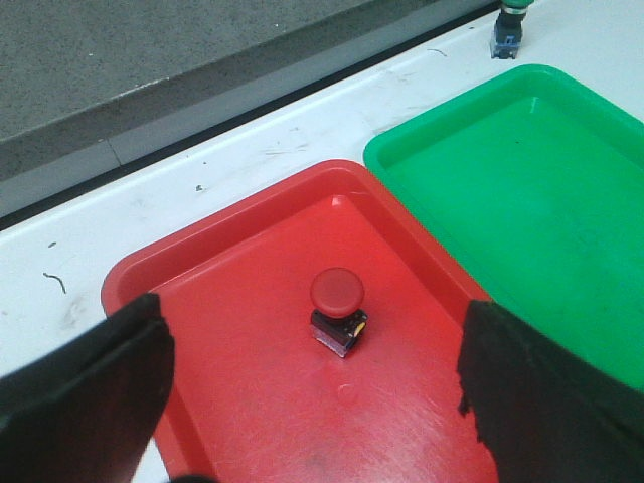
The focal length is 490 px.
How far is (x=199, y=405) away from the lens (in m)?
0.374

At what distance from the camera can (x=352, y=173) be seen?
47.4cm

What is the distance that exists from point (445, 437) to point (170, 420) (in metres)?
0.194

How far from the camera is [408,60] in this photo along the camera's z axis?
0.629m

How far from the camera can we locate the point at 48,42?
512 millimetres

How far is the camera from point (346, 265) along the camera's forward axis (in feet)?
1.452

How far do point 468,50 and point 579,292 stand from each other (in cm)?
35.3

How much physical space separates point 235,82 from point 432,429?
37.6 centimetres

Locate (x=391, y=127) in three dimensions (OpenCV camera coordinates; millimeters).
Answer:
(78, -103, 554)

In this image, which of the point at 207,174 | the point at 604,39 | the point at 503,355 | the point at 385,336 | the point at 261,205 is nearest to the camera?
the point at 503,355

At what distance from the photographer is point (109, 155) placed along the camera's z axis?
1.666 ft

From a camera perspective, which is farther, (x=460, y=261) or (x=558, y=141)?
(x=558, y=141)

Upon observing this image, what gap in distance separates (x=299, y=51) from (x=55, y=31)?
256mm

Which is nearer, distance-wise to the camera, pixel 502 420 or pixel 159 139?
pixel 502 420

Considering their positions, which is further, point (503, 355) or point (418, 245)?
point (418, 245)

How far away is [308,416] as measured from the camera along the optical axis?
1.197 ft

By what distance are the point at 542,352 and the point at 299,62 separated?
51.4 cm

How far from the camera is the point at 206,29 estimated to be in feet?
1.691

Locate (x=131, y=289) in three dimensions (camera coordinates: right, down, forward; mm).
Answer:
(-162, 59, 419)

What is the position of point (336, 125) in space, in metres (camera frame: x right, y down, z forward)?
(0.016, -0.107, 0.561)

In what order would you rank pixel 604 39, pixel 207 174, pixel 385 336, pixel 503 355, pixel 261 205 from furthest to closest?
pixel 604 39 → pixel 207 174 → pixel 261 205 → pixel 385 336 → pixel 503 355

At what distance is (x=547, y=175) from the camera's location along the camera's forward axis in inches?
19.51

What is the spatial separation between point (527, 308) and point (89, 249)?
0.397m
